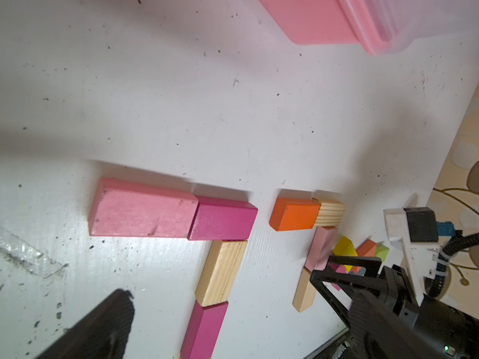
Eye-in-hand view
Along its longest axis, how long is the wood block at x=220, y=268 (inches)? Reply in plain English. Around 2.4 inches long.
Am I right that the orange block at x=295, y=213 is wider than 2.9 inches? No
how wide the wood block at x=220, y=268 is (inches)? Reply in plain English. 1.2 inches wide.
Q: distance between the orange block at x=295, y=213 and the wood block at x=220, y=268 (inches)? Reply in plain English. Close to 3.6 inches.
For my depth test, please say which of the orange block at x=295, y=213 and the light pink block at x=325, y=236 is the farther object. Reply in plain English. The farther one is the light pink block.
